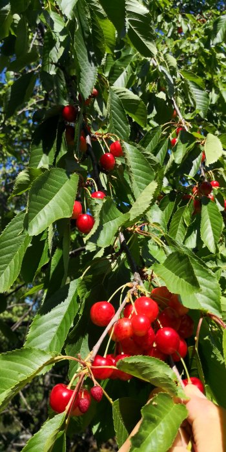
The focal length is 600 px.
<question>Work out how long the glossy red fruit at (60, 397) is. I need it in cm. Answer in a sentence.</question>
<answer>The maximum extent of the glossy red fruit at (60, 397) is roughly 2.0 centimetres.</answer>
<question>Can you tell me which is farther away, the glossy red fruit at (60, 397) or the green leaf at (54, 319)? Answer in a sentence.</question>
<answer>From the camera's viewpoint, the farther of the glossy red fruit at (60, 397) and the green leaf at (54, 319) is the green leaf.</answer>
